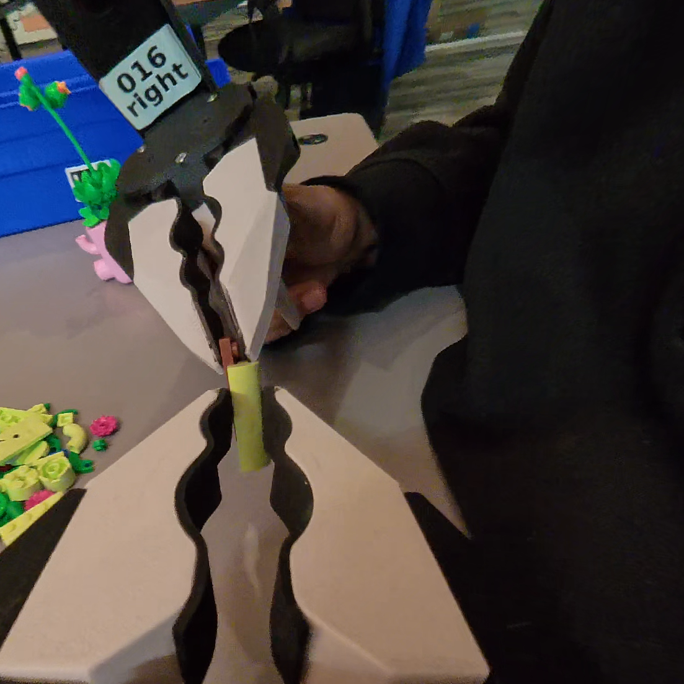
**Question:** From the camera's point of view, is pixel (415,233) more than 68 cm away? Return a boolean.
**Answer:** False

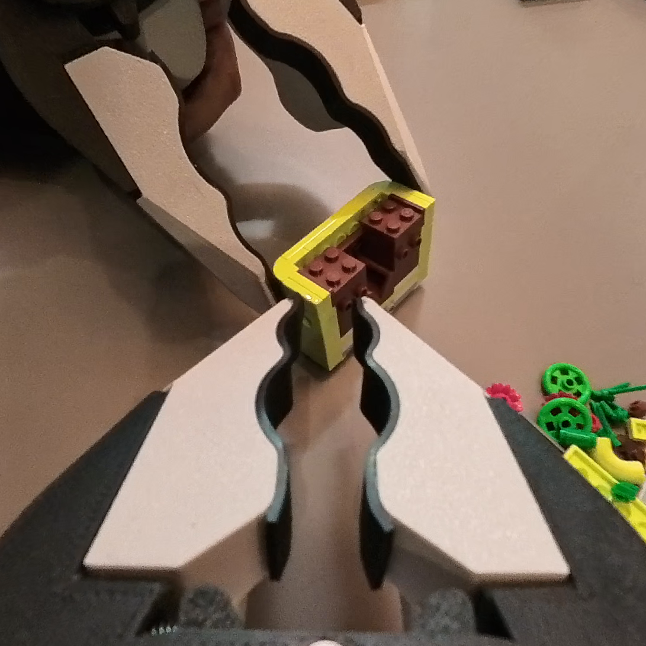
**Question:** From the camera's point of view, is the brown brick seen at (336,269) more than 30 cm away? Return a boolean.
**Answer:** False

